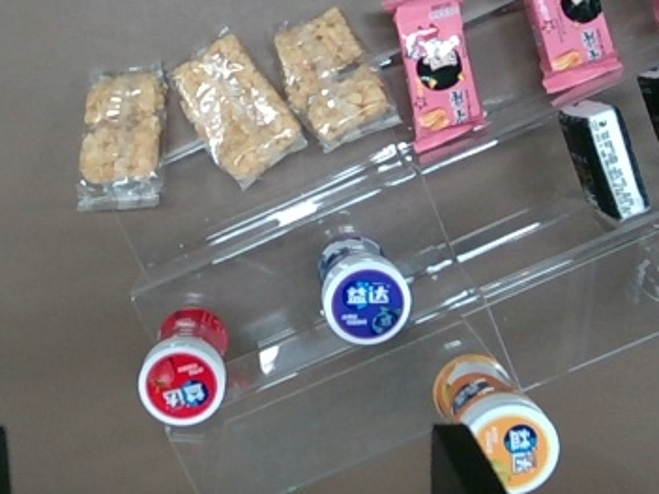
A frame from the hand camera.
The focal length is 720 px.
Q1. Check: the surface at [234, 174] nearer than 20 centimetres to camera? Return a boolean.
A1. False

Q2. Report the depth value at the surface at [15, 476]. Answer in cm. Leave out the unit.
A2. 64.7

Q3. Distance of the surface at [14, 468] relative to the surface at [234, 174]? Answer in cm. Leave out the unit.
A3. 34.3

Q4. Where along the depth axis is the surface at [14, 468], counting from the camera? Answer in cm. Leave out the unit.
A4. 64.5

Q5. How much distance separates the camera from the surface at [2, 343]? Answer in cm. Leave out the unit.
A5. 62.0

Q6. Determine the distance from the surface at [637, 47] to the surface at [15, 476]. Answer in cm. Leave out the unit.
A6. 65.3

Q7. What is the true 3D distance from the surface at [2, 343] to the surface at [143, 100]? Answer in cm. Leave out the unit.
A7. 25.3

